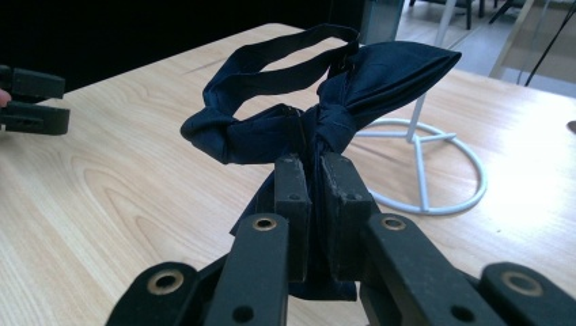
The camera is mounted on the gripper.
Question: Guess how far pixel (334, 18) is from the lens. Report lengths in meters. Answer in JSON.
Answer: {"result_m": 1.343}

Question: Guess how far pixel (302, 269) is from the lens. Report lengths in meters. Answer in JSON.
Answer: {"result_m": 0.079}

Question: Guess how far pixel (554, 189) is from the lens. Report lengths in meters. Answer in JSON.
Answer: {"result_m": 0.260}

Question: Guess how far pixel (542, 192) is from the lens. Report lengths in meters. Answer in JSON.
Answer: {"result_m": 0.257}

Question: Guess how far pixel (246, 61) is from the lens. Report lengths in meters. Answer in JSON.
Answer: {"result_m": 0.164}

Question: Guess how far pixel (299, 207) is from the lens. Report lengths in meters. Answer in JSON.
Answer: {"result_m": 0.076}

